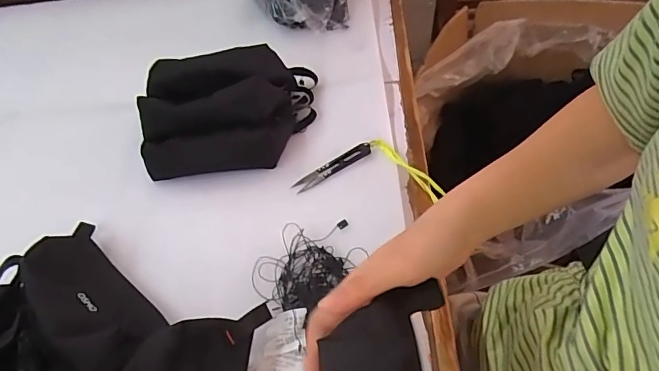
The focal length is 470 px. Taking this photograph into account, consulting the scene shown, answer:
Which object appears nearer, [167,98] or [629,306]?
[629,306]

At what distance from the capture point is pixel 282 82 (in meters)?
0.59

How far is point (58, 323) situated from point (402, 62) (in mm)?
513

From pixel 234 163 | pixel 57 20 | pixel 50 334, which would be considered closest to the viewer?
pixel 50 334

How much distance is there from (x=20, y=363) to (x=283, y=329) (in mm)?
214

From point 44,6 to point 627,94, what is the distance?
0.93m

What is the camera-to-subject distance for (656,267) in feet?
0.84

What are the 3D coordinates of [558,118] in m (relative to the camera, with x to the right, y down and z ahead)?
(0.194, -0.056, 0.394)

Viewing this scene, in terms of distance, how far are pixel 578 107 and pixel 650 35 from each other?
10.1cm

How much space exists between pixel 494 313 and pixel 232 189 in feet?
1.01

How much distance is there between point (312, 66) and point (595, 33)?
2.285ft

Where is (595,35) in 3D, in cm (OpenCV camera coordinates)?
(56.2, -31.7, 98.0)

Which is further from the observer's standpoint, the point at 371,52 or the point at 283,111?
the point at 371,52

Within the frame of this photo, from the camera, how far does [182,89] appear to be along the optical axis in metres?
0.56

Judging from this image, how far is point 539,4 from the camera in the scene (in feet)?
3.20

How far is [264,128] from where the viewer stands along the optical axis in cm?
55.8

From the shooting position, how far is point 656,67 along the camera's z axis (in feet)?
0.94

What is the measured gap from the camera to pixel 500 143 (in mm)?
1197

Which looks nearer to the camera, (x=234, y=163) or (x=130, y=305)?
(x=130, y=305)

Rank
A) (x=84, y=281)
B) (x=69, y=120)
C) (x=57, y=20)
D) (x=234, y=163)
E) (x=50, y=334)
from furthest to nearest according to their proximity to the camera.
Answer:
(x=57, y=20) → (x=69, y=120) → (x=234, y=163) → (x=84, y=281) → (x=50, y=334)

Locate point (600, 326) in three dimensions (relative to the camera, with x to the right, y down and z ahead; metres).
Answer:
(0.178, 0.092, 0.310)

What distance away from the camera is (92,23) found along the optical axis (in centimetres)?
83.3

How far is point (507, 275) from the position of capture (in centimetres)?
56.0
